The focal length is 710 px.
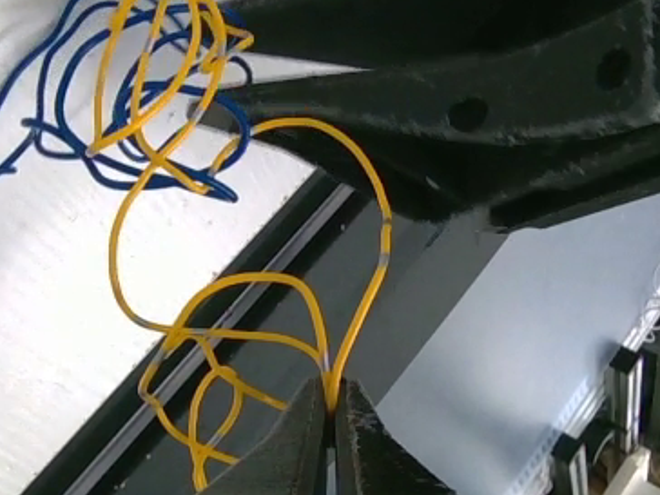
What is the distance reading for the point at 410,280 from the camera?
39.9 centimetres

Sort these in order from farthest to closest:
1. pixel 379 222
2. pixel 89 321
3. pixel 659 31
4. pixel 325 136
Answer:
pixel 379 222, pixel 89 321, pixel 325 136, pixel 659 31

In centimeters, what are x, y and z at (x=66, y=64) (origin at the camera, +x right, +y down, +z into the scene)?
(-7.8, -5.4, 21.5)

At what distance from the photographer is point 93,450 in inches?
10.88

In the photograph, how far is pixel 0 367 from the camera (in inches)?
9.17

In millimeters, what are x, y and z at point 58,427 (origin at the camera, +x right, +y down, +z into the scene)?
(-101, 67, 260)

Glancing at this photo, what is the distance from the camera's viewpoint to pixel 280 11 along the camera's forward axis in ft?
0.607

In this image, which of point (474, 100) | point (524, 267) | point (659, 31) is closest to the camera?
point (659, 31)

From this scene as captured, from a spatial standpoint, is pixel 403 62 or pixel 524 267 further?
pixel 524 267

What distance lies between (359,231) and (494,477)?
0.395 metres

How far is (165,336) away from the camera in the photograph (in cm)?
27.8

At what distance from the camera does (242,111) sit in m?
0.186

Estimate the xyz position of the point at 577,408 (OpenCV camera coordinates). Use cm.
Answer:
(27.5, 17.9, 77.2)

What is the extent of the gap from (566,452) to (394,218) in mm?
500

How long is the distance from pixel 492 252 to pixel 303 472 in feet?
1.264

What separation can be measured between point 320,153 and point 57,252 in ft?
0.316

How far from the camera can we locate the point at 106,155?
0.234 meters

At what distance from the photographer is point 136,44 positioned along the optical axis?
0.230 m

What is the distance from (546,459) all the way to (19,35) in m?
0.693

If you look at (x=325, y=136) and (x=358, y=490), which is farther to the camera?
(x=325, y=136)

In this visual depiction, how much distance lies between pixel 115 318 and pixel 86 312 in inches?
0.52

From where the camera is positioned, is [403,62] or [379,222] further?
[379,222]

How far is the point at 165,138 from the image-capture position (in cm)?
25.0
